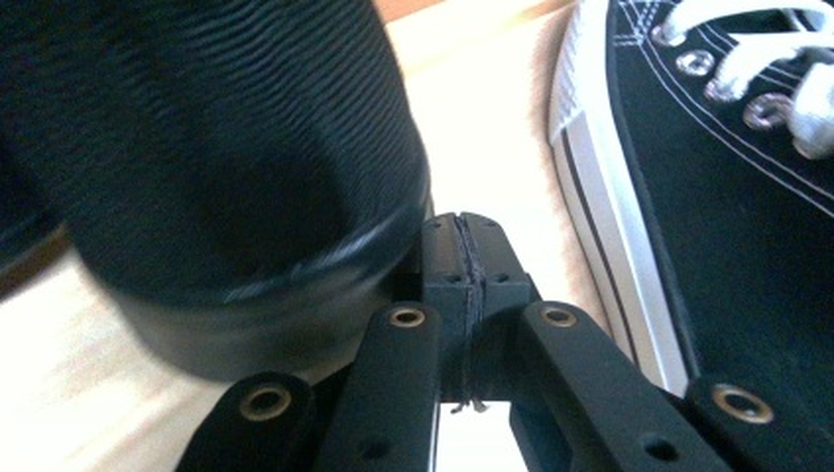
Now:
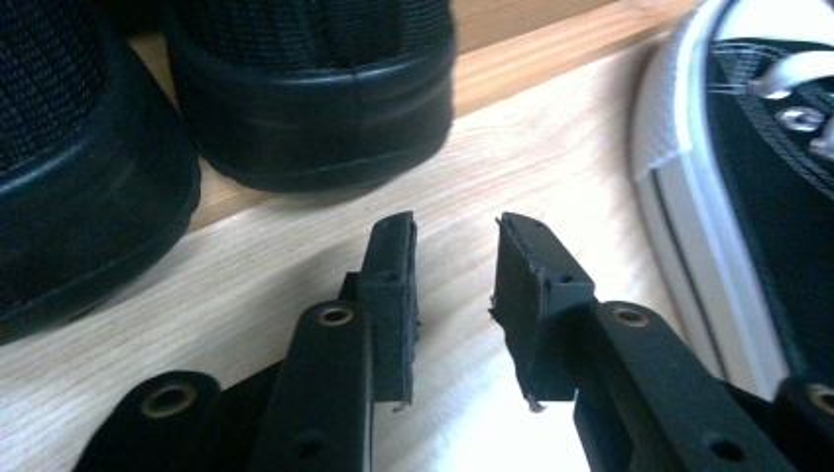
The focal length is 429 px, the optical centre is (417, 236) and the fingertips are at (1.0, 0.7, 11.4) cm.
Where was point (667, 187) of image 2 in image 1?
[574, 146]
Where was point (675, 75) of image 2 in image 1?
[581, 31]
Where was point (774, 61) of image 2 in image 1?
[672, 6]
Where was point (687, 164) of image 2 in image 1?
[589, 120]
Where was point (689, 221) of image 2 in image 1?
[593, 179]
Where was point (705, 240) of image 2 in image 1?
[607, 200]
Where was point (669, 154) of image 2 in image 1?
[574, 112]
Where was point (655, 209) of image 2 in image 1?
[567, 169]
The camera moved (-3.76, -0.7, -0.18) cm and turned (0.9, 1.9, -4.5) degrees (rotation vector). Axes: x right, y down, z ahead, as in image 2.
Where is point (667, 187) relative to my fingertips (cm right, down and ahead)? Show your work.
Match in image 1: (574, 146)
Lens distortion: small
Corrected for the turn = (574, 146) rotated by (-0.9, -1.9, 4.5) degrees = (564, 166)
Shift in x = 564 - 667 = -103 px
Pixels from centre = 564 - 417 = 147 px
Depth = (focal length · move right - pixels from centre · move ahead) / shift = (429 · (-3.76) - 147 · (-0.18)) / (-103) = (-1613.04 - (-26.46)) / (-103) = -1586.58 / (-103) = 15.4 cm
Right of the camera = (x - centre x) · depth / focal length = (667 - 417) · 15.4 / 429 = 9.0 cm
Down from the camera = (y - centre y) · depth / focal length = (187 - 236) · 15.4 / 429 = -1.8 cm
From the fingertips = (right, down, depth) - fingertips = (9.0, -1.8, 15.4) - (1.0, 0.7, 11.4) = (8.0, -2.5, 4.0) cm
Between the fingers? no
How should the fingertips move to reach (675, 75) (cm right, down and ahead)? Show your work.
Match in image 1: (581, 31)
Lens distortion: small
Corrected for the turn = (581, 31) rotated by (-0.9, -1.9, 4.5) degrees = (579, 54)
Shift in x = 579 - 675 = -96 px
Pixels from centre = 579 - 417 = 162 px
Depth = (focal length · move right - pixels from centre · move ahead) / shift = (429 · (-3.76) - 162 · (-0.18)) / (-96) = (-1613.04 - (-29.16)) / (-96) = -1583.88 / (-96) = 16.5 cm
Right of the camera ≈ 10.1 cm
Down from the camera ≈ -6.3 cm
From the fingertips = (right, down, depth) - fingertips = (10.1, -6.3, 16.5) - (1.0, 0.7, 11.4) = (9.1, -7.0, 5.1) cm
Between the fingers? no
